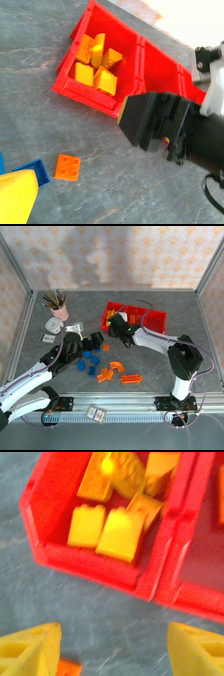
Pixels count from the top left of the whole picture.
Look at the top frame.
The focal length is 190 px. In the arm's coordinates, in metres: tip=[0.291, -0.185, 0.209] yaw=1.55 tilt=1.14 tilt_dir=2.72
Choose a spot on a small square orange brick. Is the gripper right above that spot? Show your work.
Small square orange brick: pixel (67, 167)
Where the gripper would land: (24, 204)
Error right in the image ~ 0.041 m
Error up in the image ~ 0.048 m
Image right, in the arm's axes = (cos(yaw), sin(yaw)) = (cos(1.55), sin(1.55)) = (0.021, 1.000)
Image up, in the arm's axes = (-sin(yaw), cos(yaw)) = (-1.000, 0.021)
Move = error right * image right + error up * image up = 0.041 * (0.021, 1.000) + 0.048 * (-1.000, 0.021) = (-0.047, 0.042) m
New position = tip + move = (0.291, -0.185) + (-0.047, 0.042) = (0.244, -0.143) m
Distance to move = sqrt((-0.047)**2 + 0.042**2) = 0.063 m
Lined up (within 0.02 m)? 0.063 >= 0.02, so no
